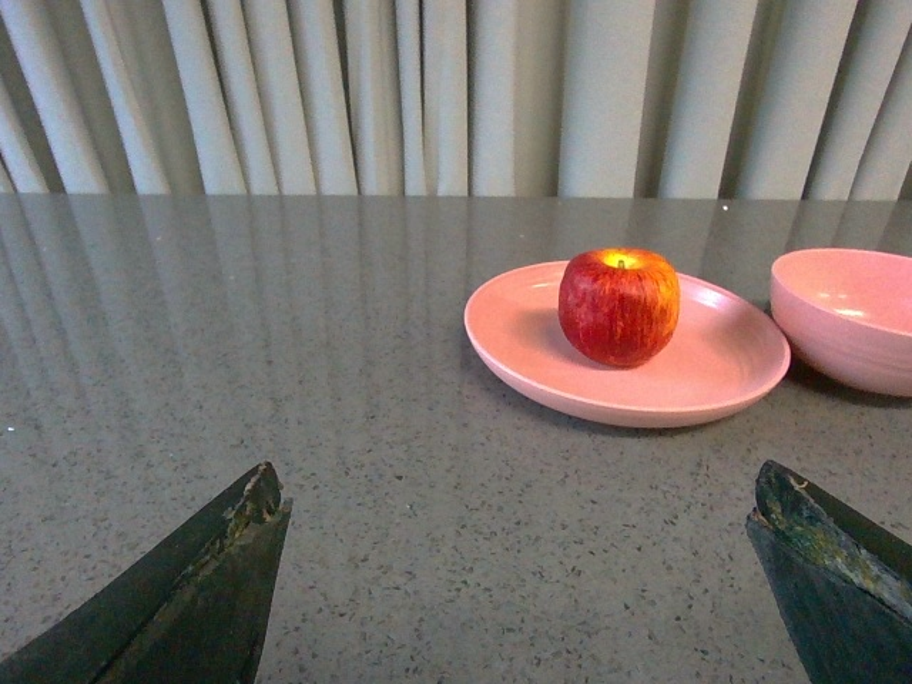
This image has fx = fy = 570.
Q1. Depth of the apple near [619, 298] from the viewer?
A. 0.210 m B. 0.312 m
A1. B.

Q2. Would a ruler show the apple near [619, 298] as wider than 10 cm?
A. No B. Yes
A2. A.

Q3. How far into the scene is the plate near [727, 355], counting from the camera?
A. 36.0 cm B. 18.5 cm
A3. A.

